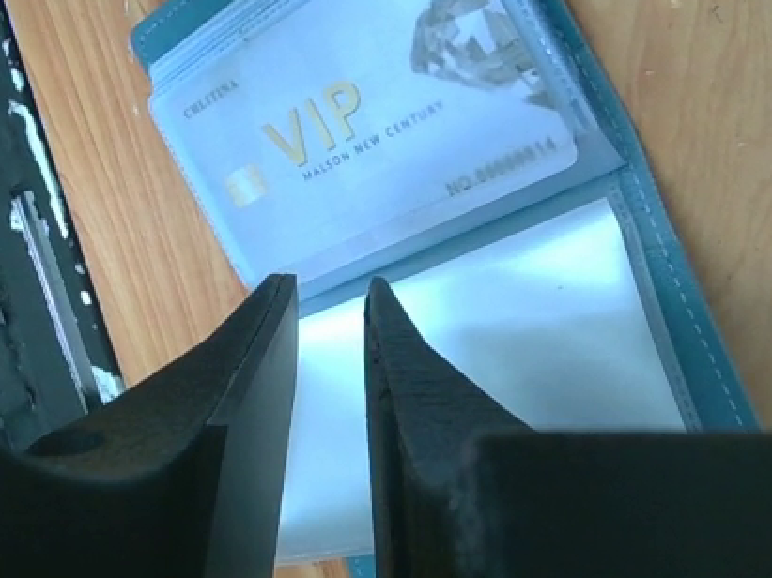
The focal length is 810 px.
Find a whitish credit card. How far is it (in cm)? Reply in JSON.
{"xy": [372, 119], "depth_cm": 17.0}
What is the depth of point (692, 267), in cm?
16.2
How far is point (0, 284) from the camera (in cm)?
27.8
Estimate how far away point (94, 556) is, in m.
0.049
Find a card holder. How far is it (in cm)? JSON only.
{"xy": [555, 263], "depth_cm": 16.1}
